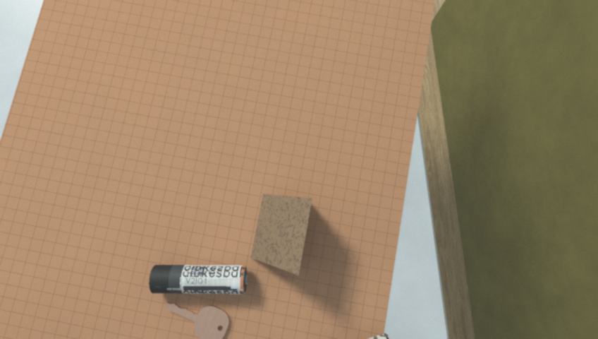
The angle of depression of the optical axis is 82 deg.
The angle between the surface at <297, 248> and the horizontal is 53 deg.
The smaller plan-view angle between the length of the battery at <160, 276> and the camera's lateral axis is 0 deg.
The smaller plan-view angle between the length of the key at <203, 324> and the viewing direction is 65 deg.
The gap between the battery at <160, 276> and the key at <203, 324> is 1.0 centimetres.
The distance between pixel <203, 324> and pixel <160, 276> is 5.1 centimetres.
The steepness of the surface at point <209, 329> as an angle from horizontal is 0 deg.
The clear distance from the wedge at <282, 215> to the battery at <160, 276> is 0.8 centimetres.
